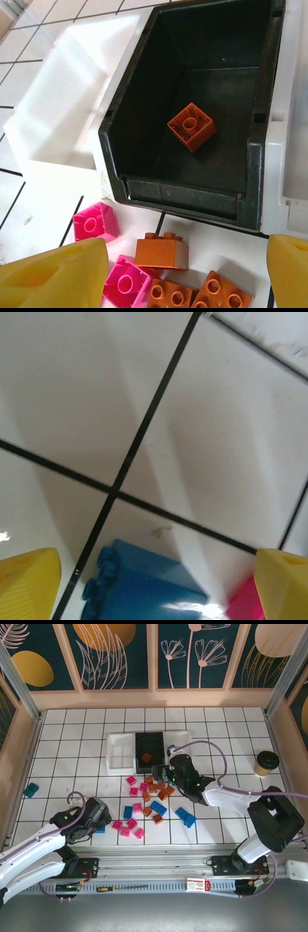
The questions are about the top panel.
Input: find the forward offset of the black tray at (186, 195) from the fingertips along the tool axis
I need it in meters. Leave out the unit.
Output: 0.085
